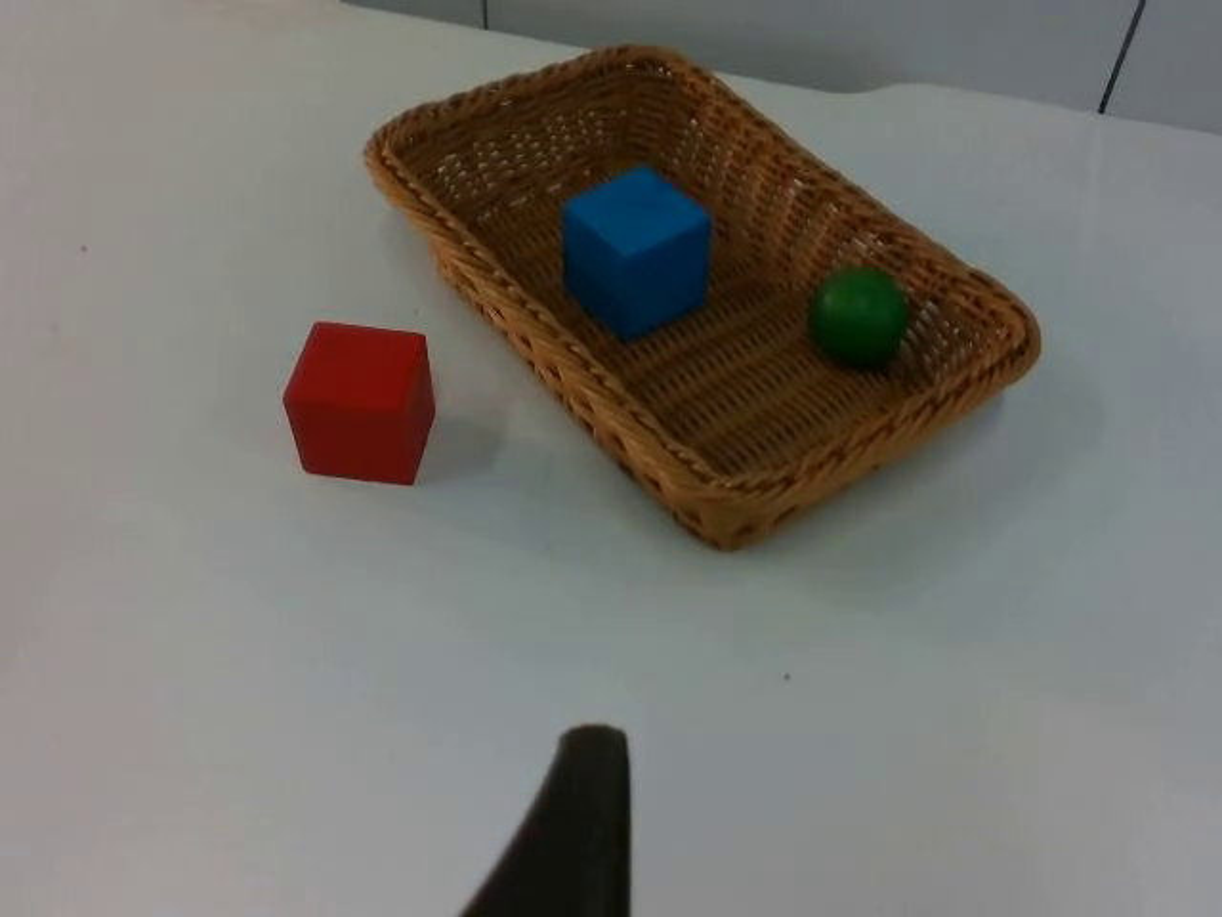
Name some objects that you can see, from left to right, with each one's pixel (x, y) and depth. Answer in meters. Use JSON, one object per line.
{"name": "red cube", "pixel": [359, 402], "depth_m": 0.465}
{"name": "blue cube", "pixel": [636, 249], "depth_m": 0.506}
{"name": "brown wicker basket", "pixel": [728, 415], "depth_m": 0.512}
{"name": "green ball", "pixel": [860, 318], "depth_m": 0.510}

